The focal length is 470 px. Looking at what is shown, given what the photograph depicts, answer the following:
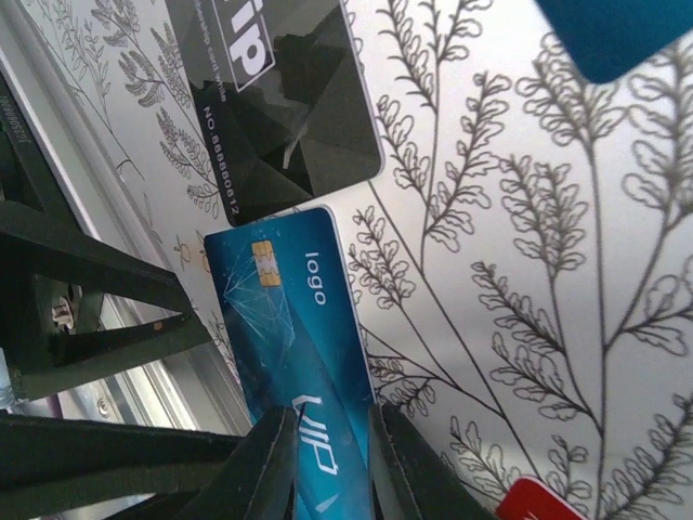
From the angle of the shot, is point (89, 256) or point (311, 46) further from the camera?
point (89, 256)

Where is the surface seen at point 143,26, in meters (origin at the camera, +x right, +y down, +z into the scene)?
(-0.056, -0.064, 0.126)

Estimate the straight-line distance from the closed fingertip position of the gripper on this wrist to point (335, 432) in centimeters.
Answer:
1.2

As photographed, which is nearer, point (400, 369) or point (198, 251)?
point (400, 369)

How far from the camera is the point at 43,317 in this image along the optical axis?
0.142 metres

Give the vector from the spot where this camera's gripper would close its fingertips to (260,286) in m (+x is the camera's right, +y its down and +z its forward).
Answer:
(-0.020, -0.028, 0.020)

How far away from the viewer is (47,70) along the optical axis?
0.649 feet

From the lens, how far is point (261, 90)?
98 mm

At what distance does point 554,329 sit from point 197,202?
0.097 meters

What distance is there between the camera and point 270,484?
2.54 inches

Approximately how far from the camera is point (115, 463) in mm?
88

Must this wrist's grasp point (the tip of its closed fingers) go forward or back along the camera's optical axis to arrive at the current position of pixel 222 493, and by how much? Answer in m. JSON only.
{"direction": "back", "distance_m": 0.036}

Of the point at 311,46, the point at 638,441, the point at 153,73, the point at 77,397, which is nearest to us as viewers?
the point at 638,441

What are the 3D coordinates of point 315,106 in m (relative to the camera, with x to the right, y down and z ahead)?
(-0.006, -0.029, 0.088)

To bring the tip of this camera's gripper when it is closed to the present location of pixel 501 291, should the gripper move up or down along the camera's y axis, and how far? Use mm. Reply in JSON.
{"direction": "up", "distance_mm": 30}

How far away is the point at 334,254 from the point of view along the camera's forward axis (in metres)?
0.094

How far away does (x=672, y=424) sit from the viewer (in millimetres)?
59

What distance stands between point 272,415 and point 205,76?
80 millimetres

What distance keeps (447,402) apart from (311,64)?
6.6 cm

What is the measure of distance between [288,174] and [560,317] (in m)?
0.059

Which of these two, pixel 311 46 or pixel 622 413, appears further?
pixel 311 46

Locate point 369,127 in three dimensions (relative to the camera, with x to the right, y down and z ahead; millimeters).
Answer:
(4, -23, 80)

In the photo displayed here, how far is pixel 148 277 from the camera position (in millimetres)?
144

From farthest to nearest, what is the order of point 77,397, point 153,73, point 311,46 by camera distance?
point 77,397, point 153,73, point 311,46

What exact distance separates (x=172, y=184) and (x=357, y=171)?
7.4 centimetres

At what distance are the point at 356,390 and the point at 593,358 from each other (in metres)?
0.049

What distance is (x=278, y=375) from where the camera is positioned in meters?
0.118
